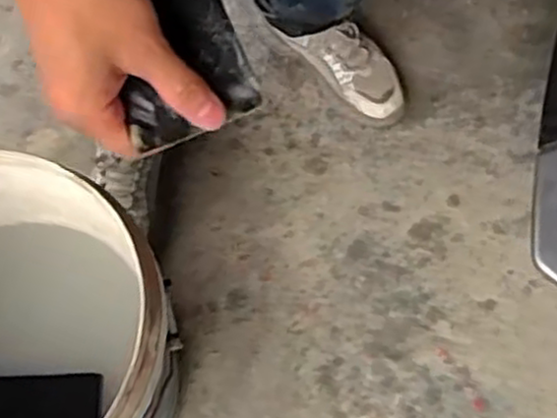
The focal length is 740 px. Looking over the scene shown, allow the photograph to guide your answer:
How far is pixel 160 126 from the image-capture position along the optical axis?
392 mm

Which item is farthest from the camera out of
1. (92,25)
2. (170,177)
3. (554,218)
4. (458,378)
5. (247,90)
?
(170,177)

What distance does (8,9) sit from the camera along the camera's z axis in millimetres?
1097

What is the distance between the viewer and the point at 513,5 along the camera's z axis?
1.142 metres

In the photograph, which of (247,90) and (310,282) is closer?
(247,90)

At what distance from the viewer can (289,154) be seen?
1.049 m

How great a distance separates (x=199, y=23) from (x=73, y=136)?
0.667 meters

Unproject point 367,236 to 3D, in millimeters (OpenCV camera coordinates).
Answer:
(119, 37, 991)

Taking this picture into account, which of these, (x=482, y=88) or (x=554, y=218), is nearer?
(x=554, y=218)

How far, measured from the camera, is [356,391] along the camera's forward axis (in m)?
0.915

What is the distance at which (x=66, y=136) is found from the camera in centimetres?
103.0

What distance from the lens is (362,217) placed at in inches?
39.36

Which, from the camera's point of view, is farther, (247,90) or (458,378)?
(458,378)

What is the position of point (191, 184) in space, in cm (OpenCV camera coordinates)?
(-12.2, -3.4, 102.9)

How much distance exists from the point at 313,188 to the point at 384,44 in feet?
0.822

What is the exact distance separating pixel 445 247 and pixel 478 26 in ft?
1.196

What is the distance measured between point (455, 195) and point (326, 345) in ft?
0.909

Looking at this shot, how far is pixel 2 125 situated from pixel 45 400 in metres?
0.491

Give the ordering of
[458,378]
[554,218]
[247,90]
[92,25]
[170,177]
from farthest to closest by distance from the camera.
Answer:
1. [170,177]
2. [458,378]
3. [554,218]
4. [247,90]
5. [92,25]

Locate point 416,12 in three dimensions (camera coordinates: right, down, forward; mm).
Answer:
(211, -300, 1129)

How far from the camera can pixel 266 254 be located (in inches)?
38.86

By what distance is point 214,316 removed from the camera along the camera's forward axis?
3.102 feet

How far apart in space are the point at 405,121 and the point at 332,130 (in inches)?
4.18
